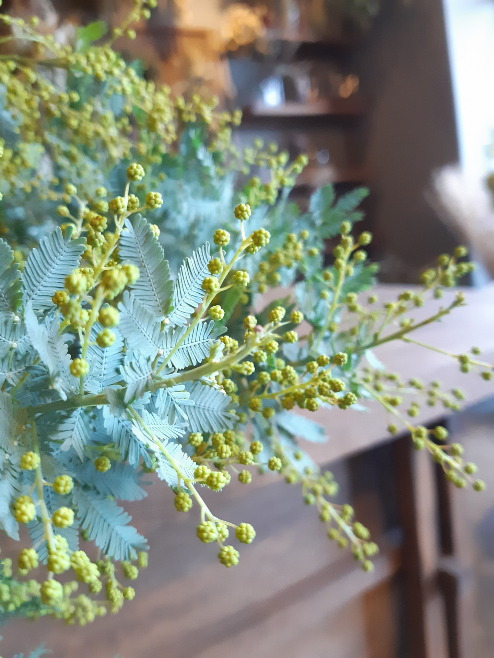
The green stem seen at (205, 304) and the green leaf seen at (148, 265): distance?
Approximately 0.015 m.
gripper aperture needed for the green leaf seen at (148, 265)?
Best guess: 0.010 m.
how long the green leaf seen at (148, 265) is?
0.023 m or so.
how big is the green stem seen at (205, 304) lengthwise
It's about 0.035 m long.
